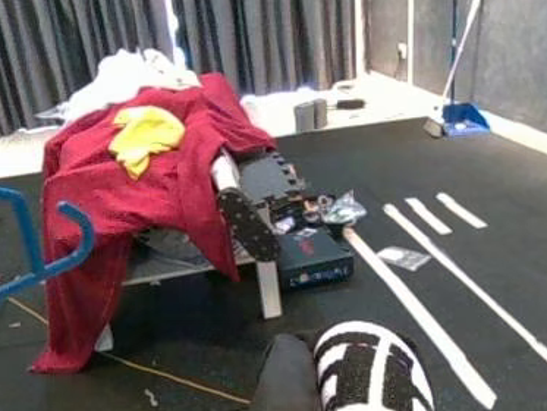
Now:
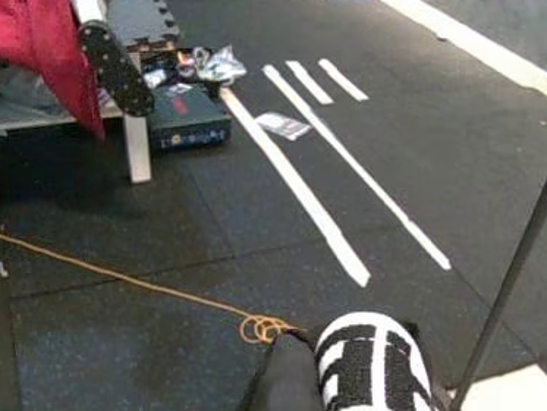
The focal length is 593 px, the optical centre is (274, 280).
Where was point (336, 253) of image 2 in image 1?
[461, 377]
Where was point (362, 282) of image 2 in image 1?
[489, 404]
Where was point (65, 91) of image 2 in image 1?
[206, 245]
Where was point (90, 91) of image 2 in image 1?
[226, 244]
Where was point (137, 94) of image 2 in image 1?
[265, 243]
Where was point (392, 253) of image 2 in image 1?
[519, 374]
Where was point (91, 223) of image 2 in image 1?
[229, 357]
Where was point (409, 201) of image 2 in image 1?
[536, 322]
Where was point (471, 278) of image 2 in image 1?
out of view
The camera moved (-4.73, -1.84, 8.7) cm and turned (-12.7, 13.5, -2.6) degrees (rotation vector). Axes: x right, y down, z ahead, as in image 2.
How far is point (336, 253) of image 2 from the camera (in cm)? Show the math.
Same point in image 1: (461, 377)
Lens distortion: small
Without the rotation = (461, 377) rotated by (12.7, -13.5, 2.6) degrees = (312, 248)
Parallax in x = 312 - 336 = -24 px
Pixels from centre = 312 - 274 = 38 px
Depth = (focal length * move right - pixels from centre * move ahead) / parallax = (593 * (-4.73) - 38 * 8.7) / (-24) = (-2804.89 - 330.6) / (-24) = -3135.49 / (-24) = 130.6 cm
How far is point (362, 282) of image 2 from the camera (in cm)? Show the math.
Same point in image 1: (489, 404)
Lens distortion: small
Without the rotation = (489, 404) rotated by (12.7, -13.5, 2.6) degrees = (335, 273)
Parallax in x = 335 - 362 = -27 px
Pixels from centre = 335 - 274 = 61 px
Depth = (focal length * move right - pixels from centre * move ahead) / parallax = (593 * (-4.73) - 61 * 8.7) / (-27) = (-2804.89 - 530.7) / (-27) = -3335.59 / (-27) = 123.5 cm
